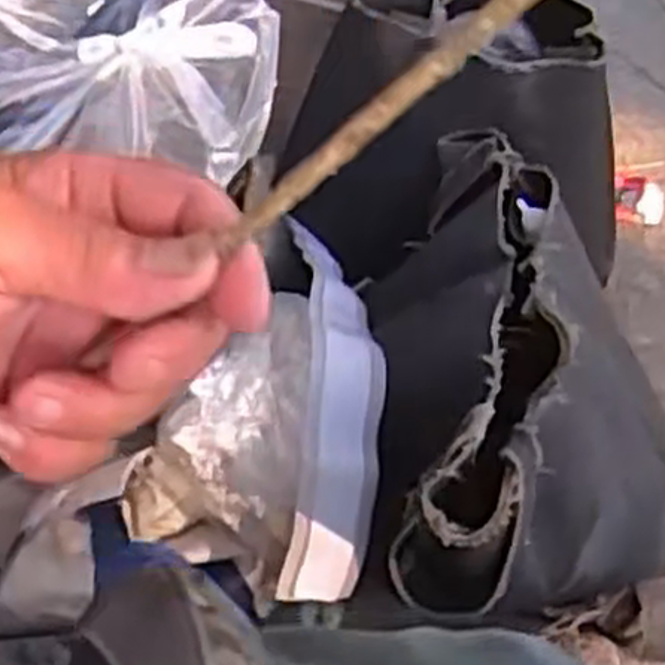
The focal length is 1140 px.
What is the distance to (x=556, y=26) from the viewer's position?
895 mm

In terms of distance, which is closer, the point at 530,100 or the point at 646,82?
the point at 530,100

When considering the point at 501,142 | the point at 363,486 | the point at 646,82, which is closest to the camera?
the point at 363,486

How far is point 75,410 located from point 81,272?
3.9cm

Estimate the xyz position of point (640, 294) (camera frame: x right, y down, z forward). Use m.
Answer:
(0.275, -0.034, 1.008)

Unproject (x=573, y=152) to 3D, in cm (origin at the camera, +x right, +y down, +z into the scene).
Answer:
(18.5, -13.7, 85.7)

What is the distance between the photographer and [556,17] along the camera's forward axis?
0.898 metres

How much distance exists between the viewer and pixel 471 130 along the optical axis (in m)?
0.821

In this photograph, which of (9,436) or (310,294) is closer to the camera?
(9,436)

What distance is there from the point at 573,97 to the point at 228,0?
0.258 meters

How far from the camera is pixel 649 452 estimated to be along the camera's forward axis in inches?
30.39

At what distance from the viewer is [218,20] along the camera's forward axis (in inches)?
29.89

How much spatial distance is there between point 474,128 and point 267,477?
30.7cm

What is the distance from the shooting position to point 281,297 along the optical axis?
754 mm

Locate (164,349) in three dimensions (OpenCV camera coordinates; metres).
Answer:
(-0.040, 0.004, 0.278)

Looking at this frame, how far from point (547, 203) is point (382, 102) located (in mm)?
515

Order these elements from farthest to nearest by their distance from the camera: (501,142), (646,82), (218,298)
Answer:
(646,82)
(501,142)
(218,298)

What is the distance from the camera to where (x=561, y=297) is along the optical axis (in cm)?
70.2

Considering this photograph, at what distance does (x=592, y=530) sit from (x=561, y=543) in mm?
31

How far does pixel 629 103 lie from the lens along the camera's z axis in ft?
3.900

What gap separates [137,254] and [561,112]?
1.997ft

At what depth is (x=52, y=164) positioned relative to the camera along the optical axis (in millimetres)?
291

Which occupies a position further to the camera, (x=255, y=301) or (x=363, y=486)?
(x=363, y=486)
